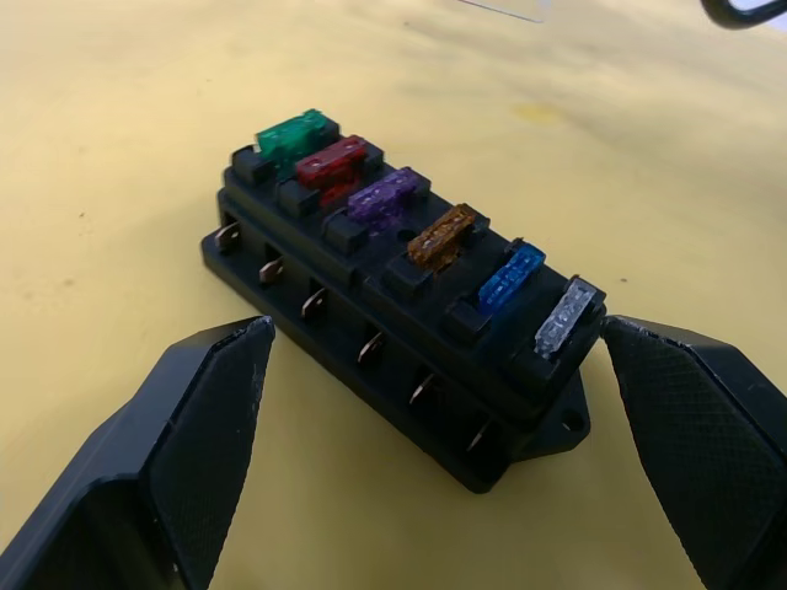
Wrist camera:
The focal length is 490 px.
If the green fuse seen at (290, 140) started tipping sideways toward the blue fuse seen at (498, 289), which side of the green fuse seen at (290, 140), left or right as the camera sees it, would need a brace?
[1] right [2] left
Answer: [1]
Suppose the camera were aimed squarely at the blue fuse seen at (498, 289). Which way, left or right, should it pan to center the green fuse seen at (290, 140)?
[1] right [2] left
Answer: [2]
